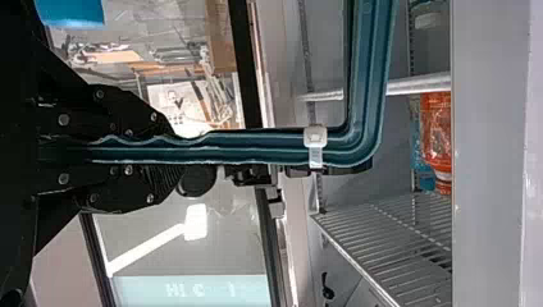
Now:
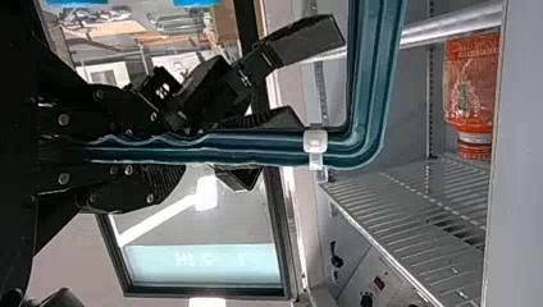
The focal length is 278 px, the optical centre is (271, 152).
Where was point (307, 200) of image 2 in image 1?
[300, 230]
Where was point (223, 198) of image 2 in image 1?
[213, 228]
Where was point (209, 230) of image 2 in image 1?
[201, 261]
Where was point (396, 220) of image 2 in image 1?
[384, 251]
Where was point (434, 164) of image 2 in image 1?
[420, 196]
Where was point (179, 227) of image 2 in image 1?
[171, 256]
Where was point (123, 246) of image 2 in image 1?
[111, 275]
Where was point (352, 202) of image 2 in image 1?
[343, 233]
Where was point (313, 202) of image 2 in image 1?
[304, 233]
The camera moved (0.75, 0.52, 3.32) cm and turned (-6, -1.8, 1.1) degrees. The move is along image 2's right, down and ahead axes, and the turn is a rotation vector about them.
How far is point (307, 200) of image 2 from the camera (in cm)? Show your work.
In image 1: (300, 230)
Lens distortion: small
Without the rotation = (300, 230) rotated by (6, 1.8, -1.1) degrees = (309, 199)
Parallax in x = 309 − 307 = 2 px, too small to triangulate
Estimated depth ≈ 66.7 cm
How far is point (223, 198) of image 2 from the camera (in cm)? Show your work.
In image 1: (213, 228)
Lens distortion: small
Without the rotation = (213, 228) rotated by (6, 1.8, -1.1) degrees = (224, 198)
Parallax in x = 224 − 223 = 1 px, too small to triangulate
Estimated depth ≈ 75.5 cm
